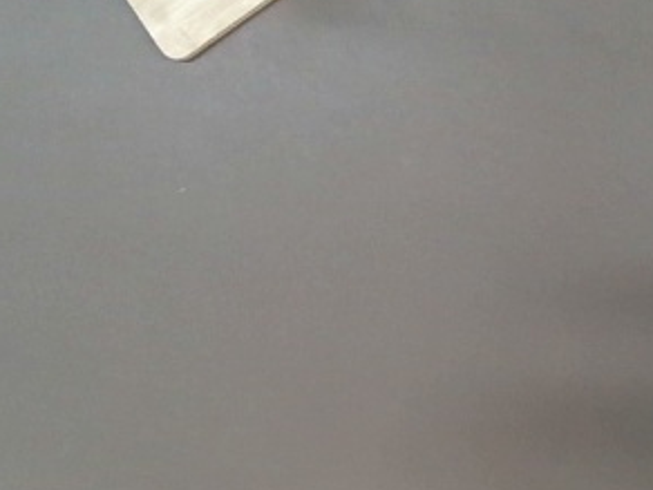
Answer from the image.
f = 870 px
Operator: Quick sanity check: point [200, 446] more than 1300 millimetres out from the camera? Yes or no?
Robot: no
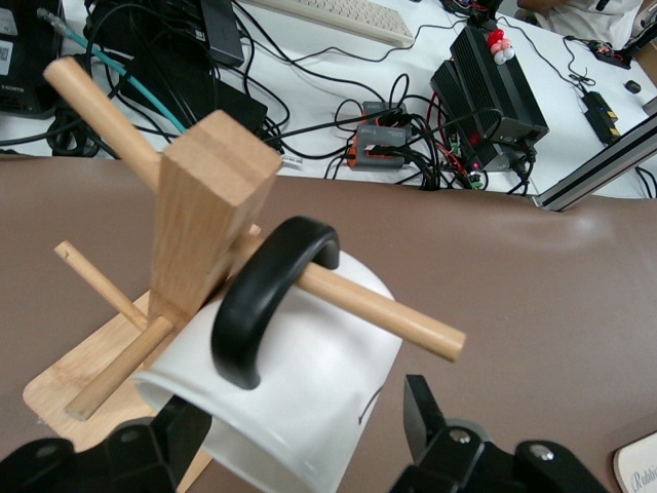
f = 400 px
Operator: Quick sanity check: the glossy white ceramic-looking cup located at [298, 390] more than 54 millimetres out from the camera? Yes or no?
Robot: yes
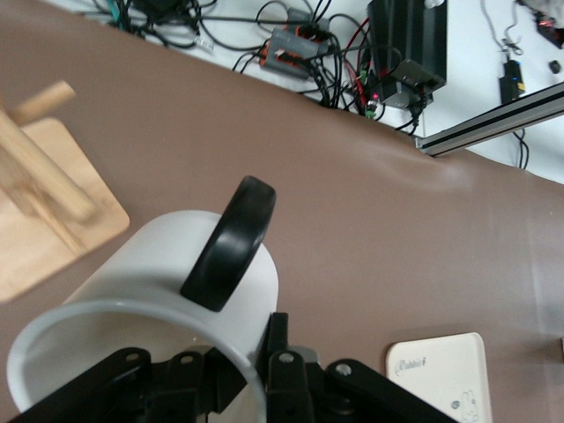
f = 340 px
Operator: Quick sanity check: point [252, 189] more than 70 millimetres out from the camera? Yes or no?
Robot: yes
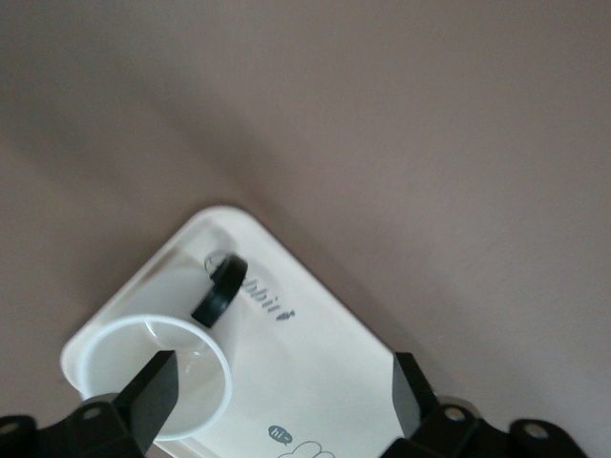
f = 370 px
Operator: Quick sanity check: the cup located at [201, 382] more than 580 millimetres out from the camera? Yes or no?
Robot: no
